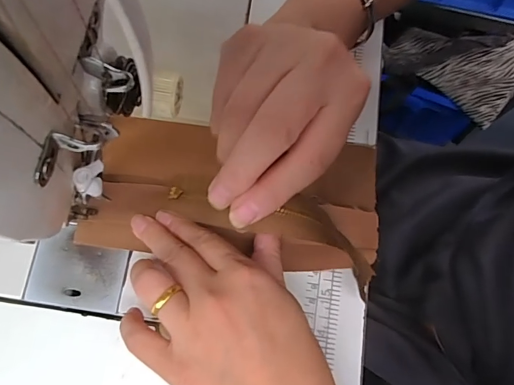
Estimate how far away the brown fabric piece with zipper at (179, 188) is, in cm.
28.3
